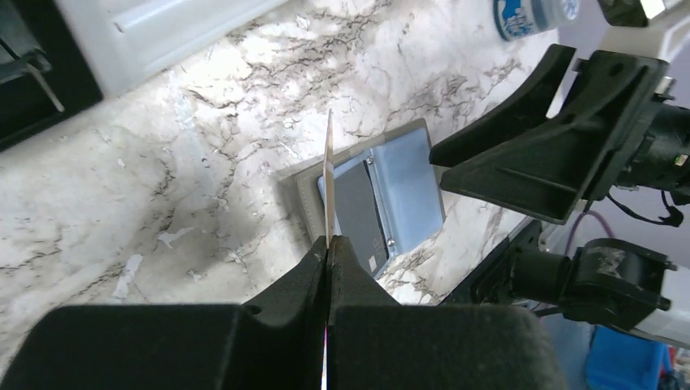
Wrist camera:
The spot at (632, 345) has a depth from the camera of 706 millimetres.
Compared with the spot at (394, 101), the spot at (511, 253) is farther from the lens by 148 millimetres.
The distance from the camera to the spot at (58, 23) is 108 millimetres.
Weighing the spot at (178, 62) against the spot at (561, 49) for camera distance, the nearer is the spot at (178, 62).
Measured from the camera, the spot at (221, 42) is 198 millimetres away.
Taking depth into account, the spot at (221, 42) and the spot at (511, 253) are 406 millimetres apart.
